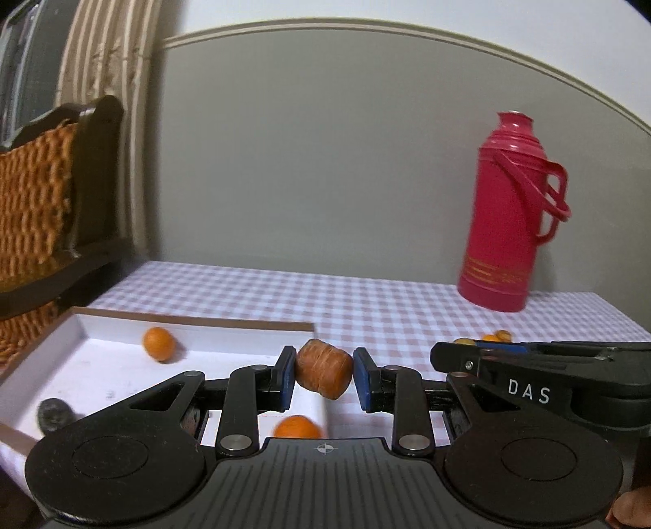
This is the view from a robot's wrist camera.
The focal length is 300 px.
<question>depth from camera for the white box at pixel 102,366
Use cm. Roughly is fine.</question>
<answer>about 27 centimetres</answer>
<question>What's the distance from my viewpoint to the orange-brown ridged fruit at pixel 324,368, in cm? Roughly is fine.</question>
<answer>about 13 centimetres</answer>
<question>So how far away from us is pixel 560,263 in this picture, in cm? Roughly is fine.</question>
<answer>about 59 centimetres</answer>
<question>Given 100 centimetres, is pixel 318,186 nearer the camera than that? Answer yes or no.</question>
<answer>yes</answer>
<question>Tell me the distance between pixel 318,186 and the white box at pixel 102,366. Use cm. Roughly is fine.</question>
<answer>about 50 centimetres</answer>
